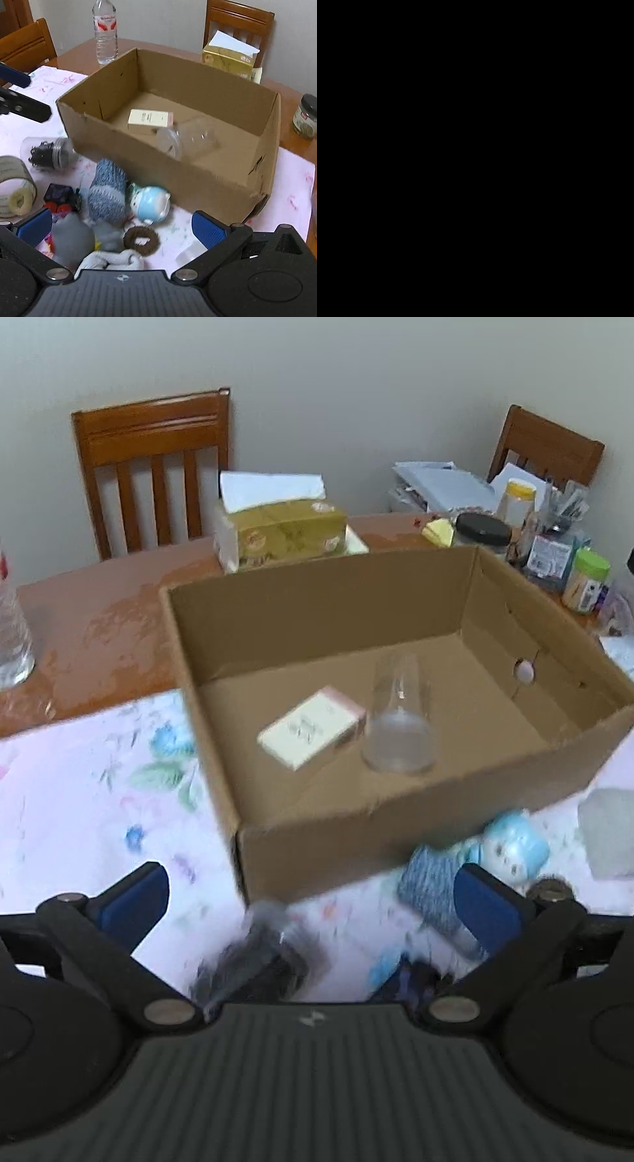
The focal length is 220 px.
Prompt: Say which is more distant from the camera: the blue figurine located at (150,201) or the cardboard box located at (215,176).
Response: The blue figurine lies farther out.

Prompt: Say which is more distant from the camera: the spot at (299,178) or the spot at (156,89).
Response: The spot at (156,89) lies farther out.

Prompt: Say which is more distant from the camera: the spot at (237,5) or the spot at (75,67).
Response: The spot at (237,5) lies farther out.

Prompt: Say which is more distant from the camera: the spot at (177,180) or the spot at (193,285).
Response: The spot at (177,180) lies farther out.

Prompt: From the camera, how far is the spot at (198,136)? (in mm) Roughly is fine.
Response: The depth is 386 millimeters.

